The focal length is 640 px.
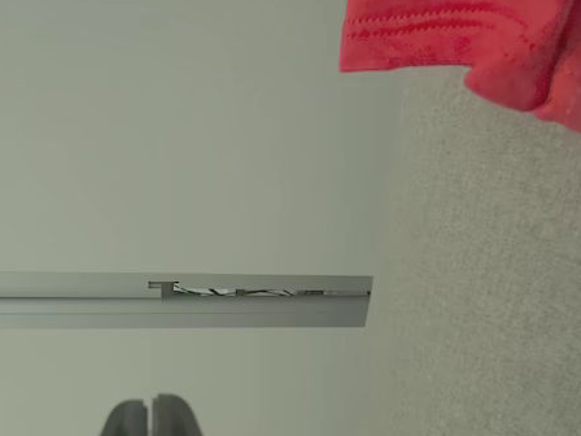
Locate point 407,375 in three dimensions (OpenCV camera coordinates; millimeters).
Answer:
(57, 78, 329)

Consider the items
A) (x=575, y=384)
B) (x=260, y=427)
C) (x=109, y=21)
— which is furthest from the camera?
(x=260, y=427)

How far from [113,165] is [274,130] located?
17.0cm

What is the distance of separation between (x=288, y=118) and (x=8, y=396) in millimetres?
452

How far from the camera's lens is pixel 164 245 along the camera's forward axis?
704mm

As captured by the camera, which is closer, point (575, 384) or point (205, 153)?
point (575, 384)

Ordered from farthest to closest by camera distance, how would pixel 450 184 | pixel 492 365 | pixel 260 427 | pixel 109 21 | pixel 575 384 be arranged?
pixel 260 427 > pixel 109 21 > pixel 450 184 > pixel 492 365 > pixel 575 384

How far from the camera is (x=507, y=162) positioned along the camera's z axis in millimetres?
268

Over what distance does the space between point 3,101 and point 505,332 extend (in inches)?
22.22

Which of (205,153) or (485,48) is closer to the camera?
(485,48)

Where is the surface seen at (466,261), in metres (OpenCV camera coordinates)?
(0.071, 0.020, 0.290)

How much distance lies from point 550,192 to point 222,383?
574 mm

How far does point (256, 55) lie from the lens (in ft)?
2.246

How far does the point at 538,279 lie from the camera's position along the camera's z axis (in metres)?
0.237

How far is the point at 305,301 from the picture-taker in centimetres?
75.1

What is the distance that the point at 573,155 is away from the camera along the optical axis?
23.1 cm

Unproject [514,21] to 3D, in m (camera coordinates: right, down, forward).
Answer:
(0.056, -0.050, 0.199)

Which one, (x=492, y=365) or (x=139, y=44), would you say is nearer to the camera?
(x=492, y=365)

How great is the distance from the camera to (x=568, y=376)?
8.43 inches

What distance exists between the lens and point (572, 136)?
0.233 m

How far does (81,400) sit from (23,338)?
0.105 meters

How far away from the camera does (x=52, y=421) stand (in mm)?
720

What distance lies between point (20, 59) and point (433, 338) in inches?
20.42
